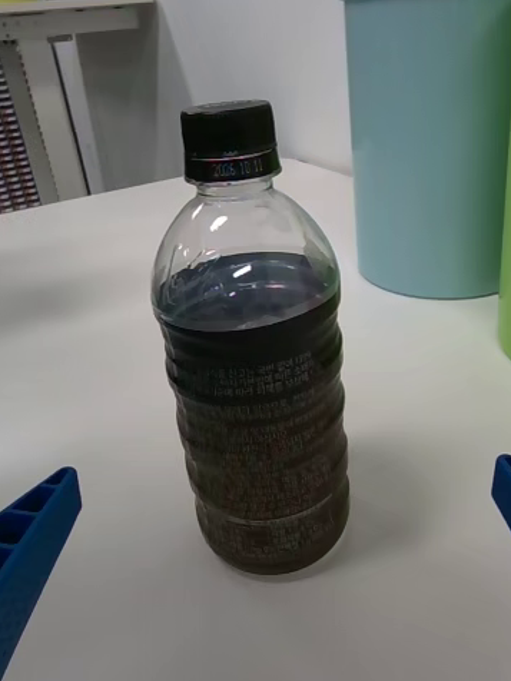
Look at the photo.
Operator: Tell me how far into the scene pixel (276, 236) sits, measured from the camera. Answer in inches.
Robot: 7 in
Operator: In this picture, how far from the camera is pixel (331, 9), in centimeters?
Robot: 75 cm
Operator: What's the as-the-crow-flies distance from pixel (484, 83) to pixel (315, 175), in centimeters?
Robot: 49 cm
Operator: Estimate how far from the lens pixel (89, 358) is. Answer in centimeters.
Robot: 42 cm
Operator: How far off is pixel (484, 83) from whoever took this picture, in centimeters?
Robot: 35 cm
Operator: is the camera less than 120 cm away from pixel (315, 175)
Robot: yes
